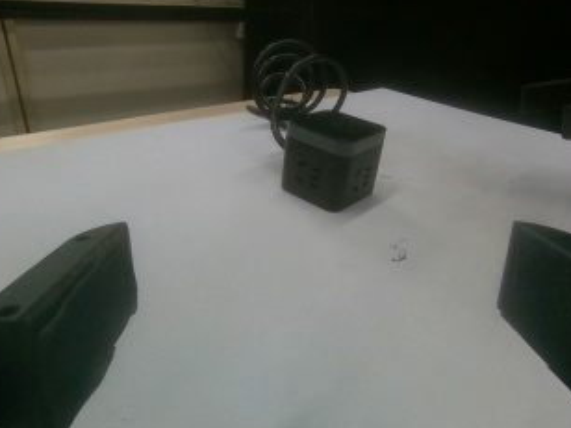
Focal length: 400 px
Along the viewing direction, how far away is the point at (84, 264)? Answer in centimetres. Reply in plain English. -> The point at (84, 264) is at a depth of 7.4 cm.
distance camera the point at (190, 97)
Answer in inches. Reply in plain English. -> The point at (190, 97) appears at a camera distance of 64.8 in.
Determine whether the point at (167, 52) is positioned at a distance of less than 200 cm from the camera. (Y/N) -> Y.
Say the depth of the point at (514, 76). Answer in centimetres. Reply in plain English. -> The point at (514, 76) sits 77.9 cm from the camera.
